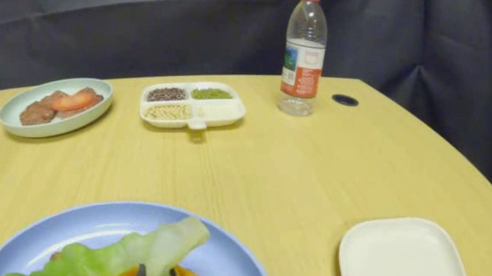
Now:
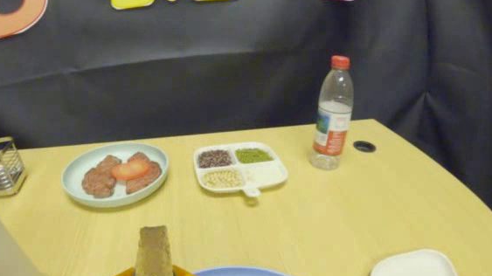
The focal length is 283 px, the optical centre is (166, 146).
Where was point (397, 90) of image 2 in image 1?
[388, 57]
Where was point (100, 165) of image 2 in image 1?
[45, 99]
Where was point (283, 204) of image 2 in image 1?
[236, 145]
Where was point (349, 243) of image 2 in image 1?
[316, 193]
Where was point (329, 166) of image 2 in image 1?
[300, 112]
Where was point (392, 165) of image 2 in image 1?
[378, 123]
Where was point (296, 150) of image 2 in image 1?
[263, 94]
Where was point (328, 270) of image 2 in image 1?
[283, 222]
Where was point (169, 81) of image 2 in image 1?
[134, 25]
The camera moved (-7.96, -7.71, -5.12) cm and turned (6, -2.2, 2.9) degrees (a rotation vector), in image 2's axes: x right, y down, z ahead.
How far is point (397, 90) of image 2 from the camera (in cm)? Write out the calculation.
In image 1: (388, 57)
Lens distortion: too large to triangulate
Estimated depth: about 71.7 cm
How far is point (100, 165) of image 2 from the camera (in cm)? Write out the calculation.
In image 1: (45, 99)
Lens distortion: too large to triangulate
Estimated depth: about 56.4 cm
